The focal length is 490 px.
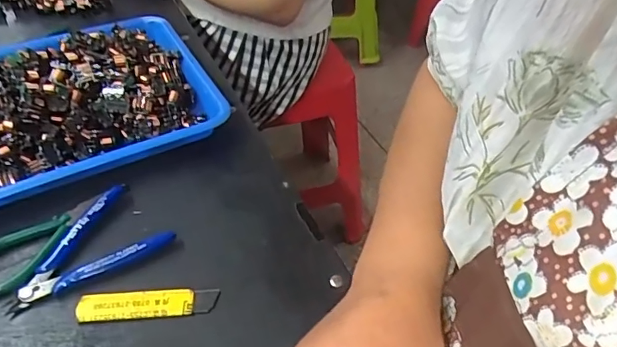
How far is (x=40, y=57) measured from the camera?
1.466 feet

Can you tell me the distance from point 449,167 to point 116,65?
35.4 centimetres

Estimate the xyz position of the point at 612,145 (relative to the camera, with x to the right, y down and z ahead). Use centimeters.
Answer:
(11.7, -1.1, 18.9)

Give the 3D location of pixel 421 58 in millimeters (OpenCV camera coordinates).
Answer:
(421, -431, 1839)

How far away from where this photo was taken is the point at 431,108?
36.9 cm

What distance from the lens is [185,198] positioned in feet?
1.39

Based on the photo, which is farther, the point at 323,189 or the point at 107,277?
the point at 323,189

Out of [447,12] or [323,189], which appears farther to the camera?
[323,189]

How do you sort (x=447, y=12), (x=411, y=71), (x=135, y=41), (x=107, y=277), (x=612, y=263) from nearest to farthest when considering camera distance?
(x=612, y=263) < (x=447, y=12) < (x=107, y=277) < (x=135, y=41) < (x=411, y=71)

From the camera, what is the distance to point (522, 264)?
21.5 cm

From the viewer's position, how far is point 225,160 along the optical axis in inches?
18.06

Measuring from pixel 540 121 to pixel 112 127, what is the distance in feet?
1.21

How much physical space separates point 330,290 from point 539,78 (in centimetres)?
21.2

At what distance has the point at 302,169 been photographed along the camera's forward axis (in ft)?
4.84

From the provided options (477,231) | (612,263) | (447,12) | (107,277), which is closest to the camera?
(612,263)

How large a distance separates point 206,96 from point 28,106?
0.15 metres

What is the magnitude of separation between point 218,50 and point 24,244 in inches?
19.03

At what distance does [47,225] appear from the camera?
1.315 feet

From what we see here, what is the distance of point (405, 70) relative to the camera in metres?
1.70

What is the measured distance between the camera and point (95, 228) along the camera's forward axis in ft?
1.28

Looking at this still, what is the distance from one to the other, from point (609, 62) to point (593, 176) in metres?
0.04

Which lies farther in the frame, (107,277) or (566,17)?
(107,277)

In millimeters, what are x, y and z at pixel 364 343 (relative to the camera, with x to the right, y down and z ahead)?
(27, 80, 233)
